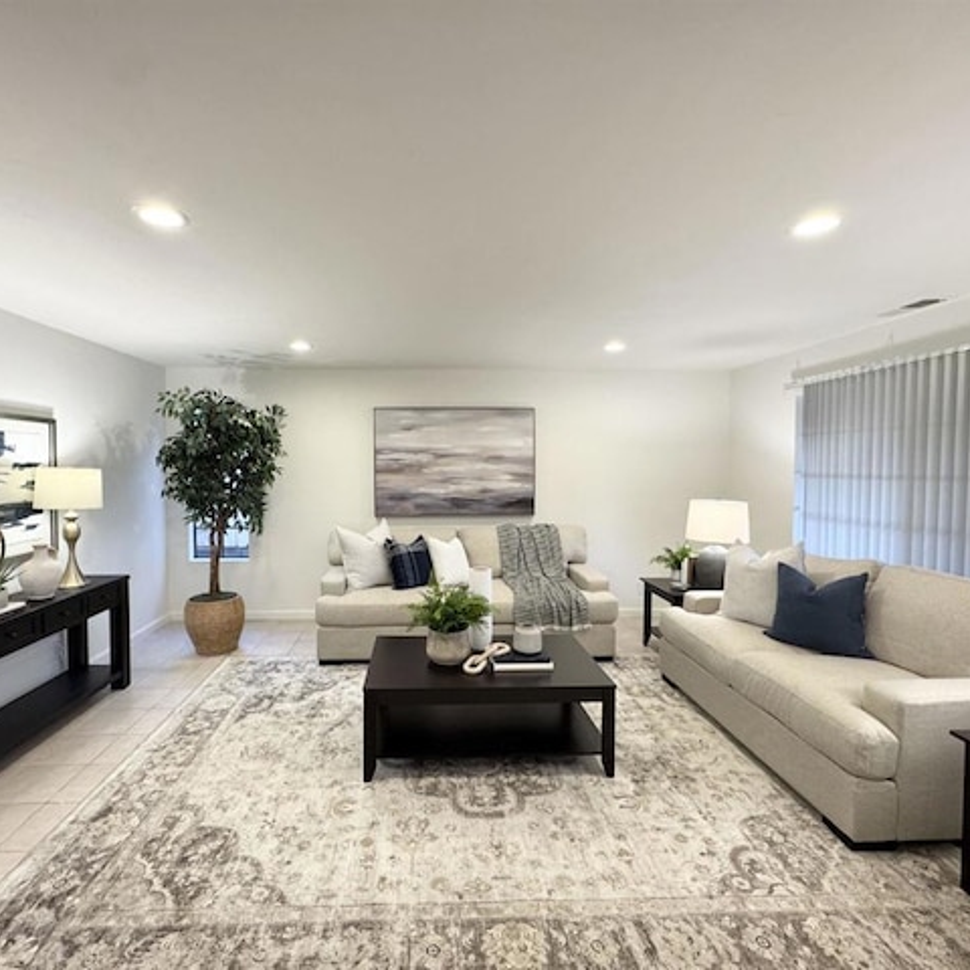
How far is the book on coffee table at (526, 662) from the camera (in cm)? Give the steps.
Endpoints: (492, 663), (554, 663)
Real size ≈ 31.1 cm
Size in pixels = 554 − 492 = 62 px
Focal length ≈ 570 px
Depth = focal length × real size / size in pixels = 570 × 31.1 / 62 = 285.9 cm
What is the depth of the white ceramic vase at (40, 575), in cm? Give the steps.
Endpoints: (39, 544), (39, 600)
Real size ≈ 30.0 cm
Size in pixels = 600 − 544 = 56 px
Depth = focal length × real size / size in pixels = 570 × 30.0 / 56 = 305.4 cm
